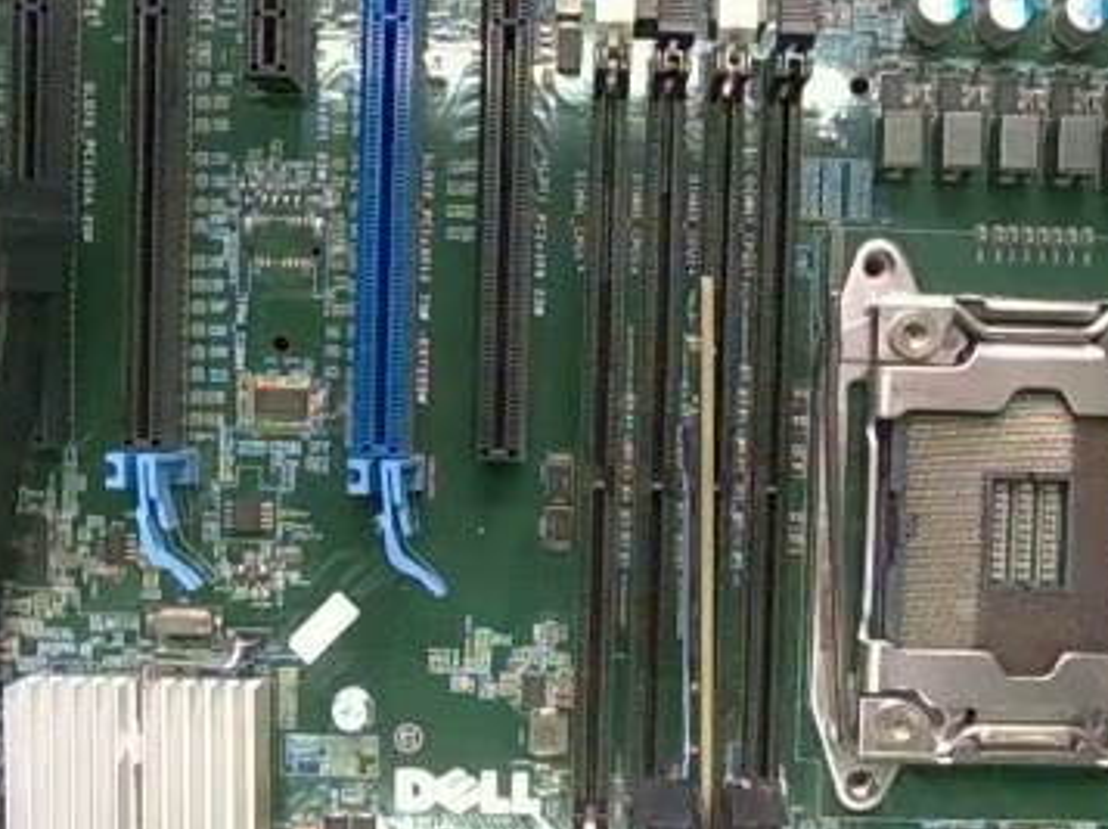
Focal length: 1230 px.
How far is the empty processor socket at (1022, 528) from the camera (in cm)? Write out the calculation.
Real span ≈ 8.2 cm
Endpoints: (1016, 763), (1028, 304)
Span in pixels = √((1028 - 1016)² + (763 - 304)²) = 459 px
Depth = focal length × real span / span in pixels = 1230 × 8.2 / 459 = 22.0 cm
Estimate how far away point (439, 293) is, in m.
0.219
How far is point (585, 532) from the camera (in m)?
0.219
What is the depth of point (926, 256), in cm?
22.0
